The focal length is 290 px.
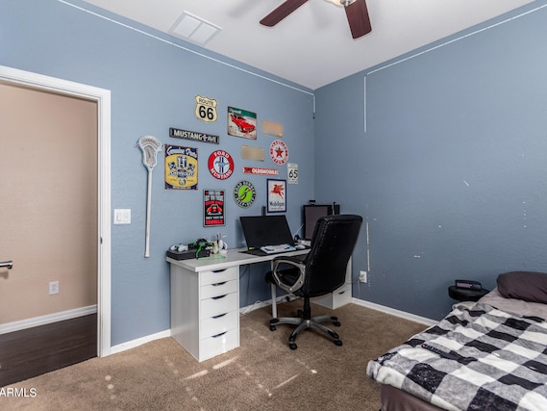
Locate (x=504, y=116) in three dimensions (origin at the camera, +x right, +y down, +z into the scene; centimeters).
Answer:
(188, -72, 230)

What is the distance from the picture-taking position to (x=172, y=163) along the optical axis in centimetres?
257

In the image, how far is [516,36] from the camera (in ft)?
7.36

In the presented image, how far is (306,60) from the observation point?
3.04m

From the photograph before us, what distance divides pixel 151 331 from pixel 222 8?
2697 mm

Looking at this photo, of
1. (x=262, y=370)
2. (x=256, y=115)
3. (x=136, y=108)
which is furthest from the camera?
(x=256, y=115)

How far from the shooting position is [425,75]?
9.07 ft

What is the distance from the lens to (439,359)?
1149 millimetres

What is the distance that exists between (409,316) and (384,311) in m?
0.26

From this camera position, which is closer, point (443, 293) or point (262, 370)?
point (262, 370)

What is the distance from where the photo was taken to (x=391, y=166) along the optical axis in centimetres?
303

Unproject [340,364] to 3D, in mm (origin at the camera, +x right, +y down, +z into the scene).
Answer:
(490, 1152, 2073)

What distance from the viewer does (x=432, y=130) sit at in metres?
2.73

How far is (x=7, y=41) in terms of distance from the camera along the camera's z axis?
187cm

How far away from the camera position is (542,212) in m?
2.12

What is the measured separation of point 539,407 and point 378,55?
3.02 meters

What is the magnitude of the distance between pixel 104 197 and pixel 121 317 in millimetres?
962

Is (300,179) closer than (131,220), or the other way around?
(131,220)

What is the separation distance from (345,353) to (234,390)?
91 centimetres

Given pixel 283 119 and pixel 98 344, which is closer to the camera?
pixel 98 344

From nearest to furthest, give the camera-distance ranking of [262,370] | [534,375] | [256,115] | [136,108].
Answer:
[534,375] < [262,370] < [136,108] < [256,115]

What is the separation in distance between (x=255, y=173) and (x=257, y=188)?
16 centimetres

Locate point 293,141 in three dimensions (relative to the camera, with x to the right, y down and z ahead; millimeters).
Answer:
(257, -805, 3618)
